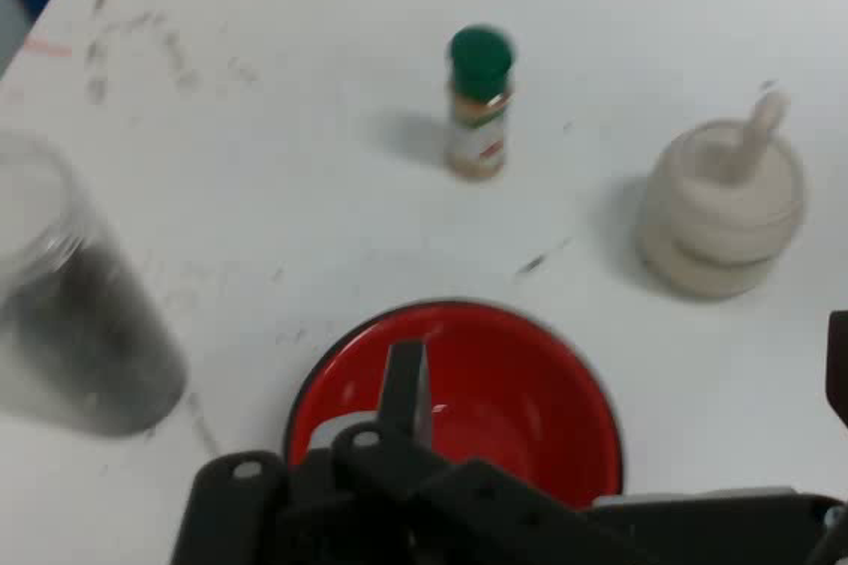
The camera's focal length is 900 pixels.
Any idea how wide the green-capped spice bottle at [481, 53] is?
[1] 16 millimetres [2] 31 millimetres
[2]
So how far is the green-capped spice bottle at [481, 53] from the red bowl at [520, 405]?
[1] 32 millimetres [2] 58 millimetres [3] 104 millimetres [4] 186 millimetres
[4]
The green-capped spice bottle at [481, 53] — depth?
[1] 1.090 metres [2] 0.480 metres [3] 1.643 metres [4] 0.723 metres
[2]
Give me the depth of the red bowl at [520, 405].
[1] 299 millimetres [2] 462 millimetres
[2]
